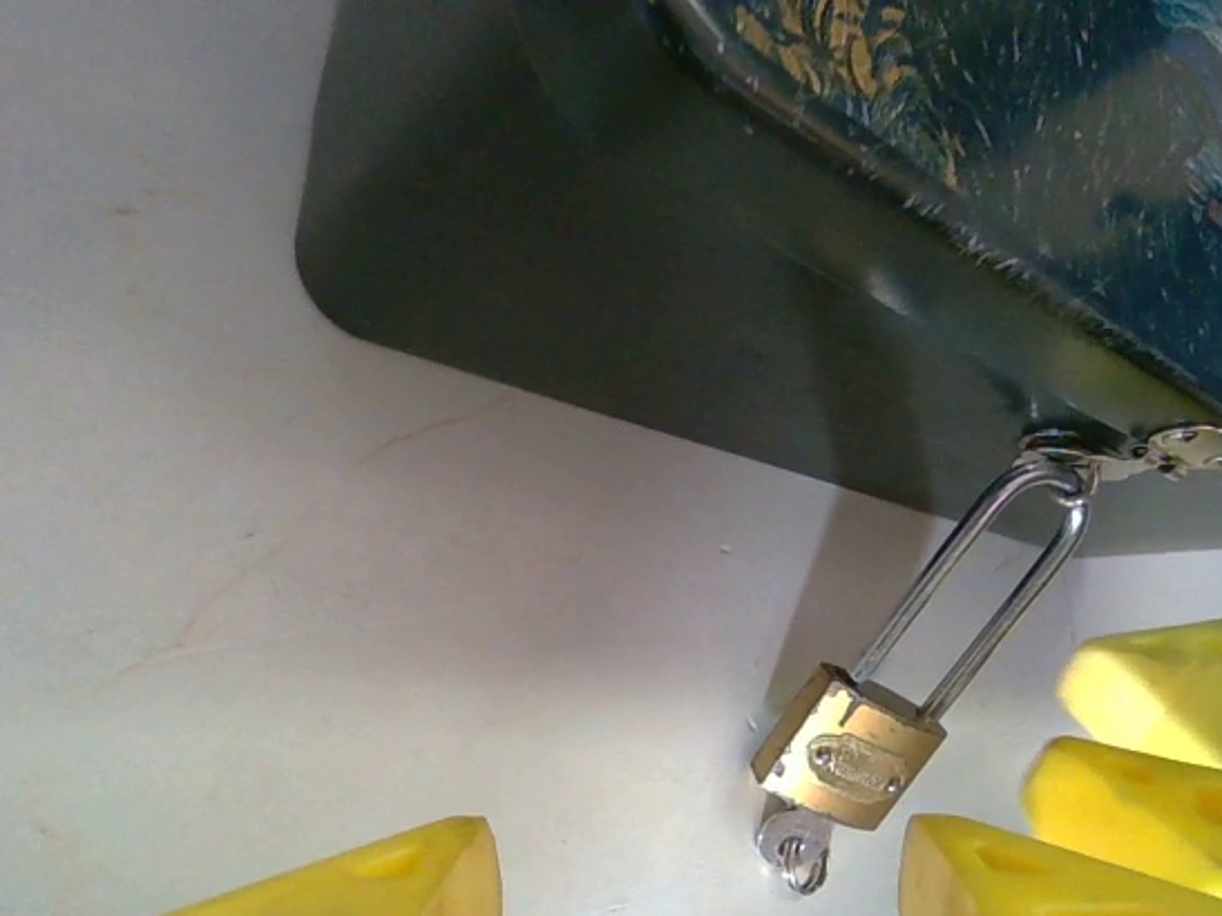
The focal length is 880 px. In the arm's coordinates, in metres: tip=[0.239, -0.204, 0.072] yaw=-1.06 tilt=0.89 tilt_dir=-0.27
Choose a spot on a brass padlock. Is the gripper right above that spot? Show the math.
Brass padlock: pixel (850, 756)
Going straight down, the gripper lands at: (454, 797)
Offset right in the picture ~ 0.068 m
Offset up in the picture ~ 0.003 m
Picture right, in the arm's axes = (cos(yaw), sin(yaw)) = (cos(-1.06), sin(-1.06)) = (0.489, -0.872)
Picture up, in the arm's axes = (-sin(yaw), cos(yaw)) = (0.872, 0.489)
Move = offset right * picture right + offset up * picture up = 0.068 * (0.489, -0.872) + 0.003 * (0.872, 0.489) = (0.036, -0.058) m
Goal = tip + move = (0.239, -0.204) + (0.036, -0.058) = (0.275, -0.262) m
Length of the move = sqrt(0.036**2 + (-0.058)**2) = 0.068 m
Lined up (within 0.02 m)? 0.068 >= 0.02, so no
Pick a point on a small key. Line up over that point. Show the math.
Small key: pixel (791, 845)
Going straight down, the gripper lands at: (454, 797)
Offset right in the picture ~ 0.073 m
Offset up in the picture ~ -0.017 m
Picture right, in the arm's axes = (cos(yaw), sin(yaw)) = (cos(-1.06), sin(-1.06)) = (0.489, -0.872)
Picture up, in the arm's axes = (-sin(yaw), cos(yaw)) = (0.872, 0.489)
Move = offset right * picture right + offset up * picture up = 0.073 * (0.489, -0.872) + (-0.017) * (0.872, 0.489) = (0.021, -0.072) m
Goal = tip + move = (0.239, -0.204) + (0.021, -0.072) = (0.260, -0.276) m
Length of the move = sqrt(0.021**2 + (-0.072)**2) = 0.075 m
Lined up before the move (within 0.02 m)? 0.075 >= 0.02, so no
